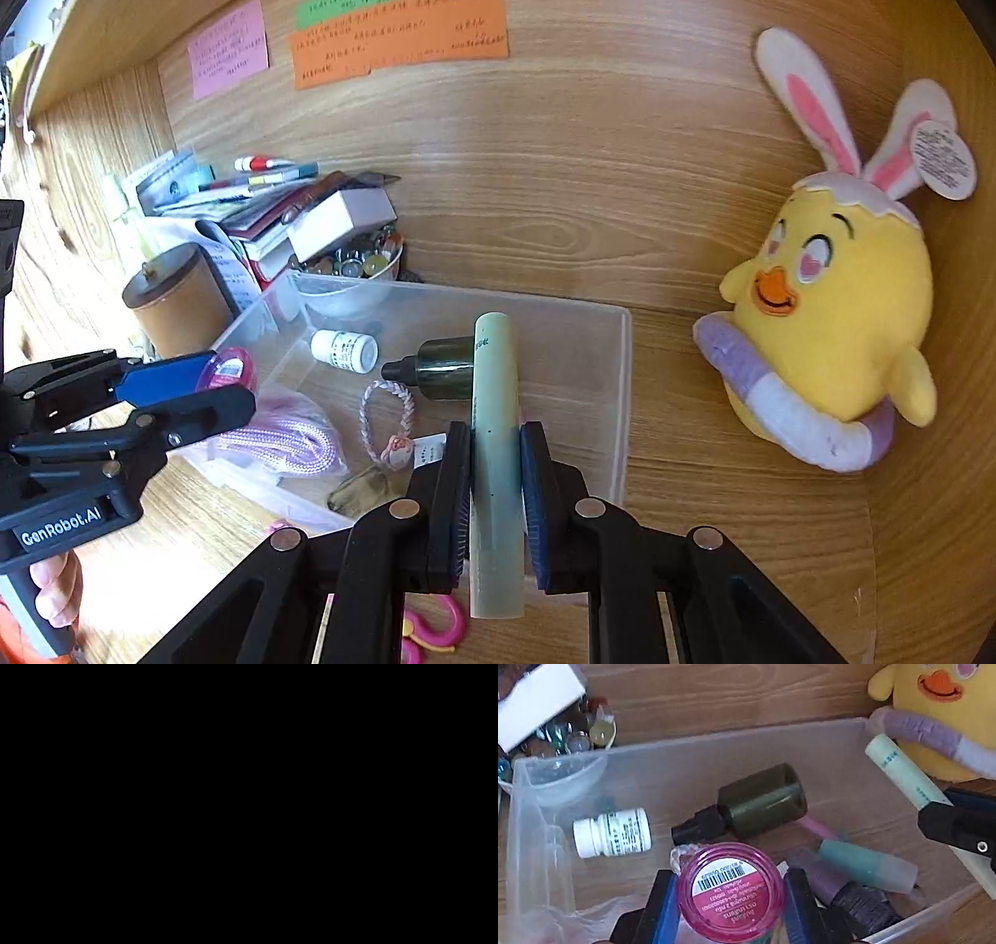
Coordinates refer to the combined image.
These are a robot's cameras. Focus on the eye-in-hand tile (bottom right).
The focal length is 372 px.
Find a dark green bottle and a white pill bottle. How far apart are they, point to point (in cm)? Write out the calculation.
Dark green bottle: pixel (763, 799), depth ≈ 24.8 cm
White pill bottle: pixel (613, 831), depth ≈ 22.8 cm
Offset in the image plane ≈ 10.0 cm
Depth offset = 24.8 - 22.8 = 2.0 cm
Distance = √(offset in the image plane² + depth offset²) = √(10.0² + 2.0²) = 10.2 cm
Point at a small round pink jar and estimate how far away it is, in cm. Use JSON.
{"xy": [731, 893], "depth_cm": 11.9}
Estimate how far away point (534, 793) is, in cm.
21.8
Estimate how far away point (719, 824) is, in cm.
24.9
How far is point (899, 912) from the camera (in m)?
0.228
